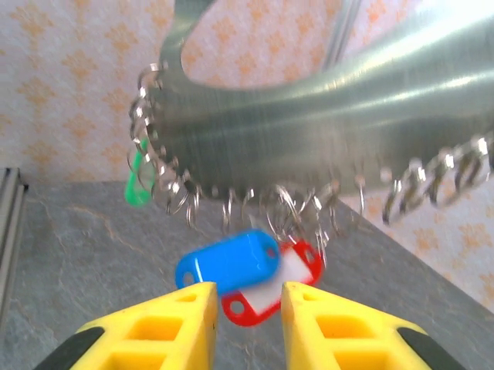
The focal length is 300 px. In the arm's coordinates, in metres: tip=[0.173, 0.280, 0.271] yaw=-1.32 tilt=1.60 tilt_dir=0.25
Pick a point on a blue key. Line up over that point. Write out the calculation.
Blue key: pixel (228, 261)
Where the gripper would land: below the picture
Gap right in the picture ≈ -0.007 m
Gap up in the picture ≈ 0.033 m
Picture right, in the arm's axes = (cos(yaw), sin(yaw)) = (cos(-1.32), sin(-1.32)) = (0.248, -0.969)
Picture up, in the arm's axes = (-sin(yaw), cos(yaw)) = (0.969, 0.248)
Move = gap right × picture right + gap up × picture up = -0.007 × (0.248, -0.969) + 0.033 × (0.969, 0.248) = (0.030, 0.015) m
New position = tip + move = (0.173, 0.280) + (0.030, 0.015) = (0.203, 0.295) m
Distance to move = √(0.030² + 0.015²) = 0.034 m
Lined up already (within 0.02 m)? 0.034 ≥ 0.02, so no
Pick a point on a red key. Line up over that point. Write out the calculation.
Red key: pixel (267, 294)
Where the gripper would land: below the picture
Gap right in the picture ≈ 0.012 m
Gap up in the picture ≈ 0.027 m
Picture right, in the arm's axes = (cos(yaw), sin(yaw)) = (cos(-1.32), sin(-1.32)) = (0.248, -0.969)
Picture up, in the arm's axes = (-sin(yaw), cos(yaw)) = (0.969, 0.248)
Move = gap right × picture right + gap up × picture up = 0.012 × (0.248, -0.969) + 0.027 × (0.969, 0.248) = (0.029, -0.005) m
New position = tip + move = (0.173, 0.280) + (0.029, -0.005) = (0.202, 0.275) m
Distance to move = √(0.029² + (-0.005)²) = 0.029 m
Lined up already (within 0.02 m)? 0.029 ≥ 0.02, so no
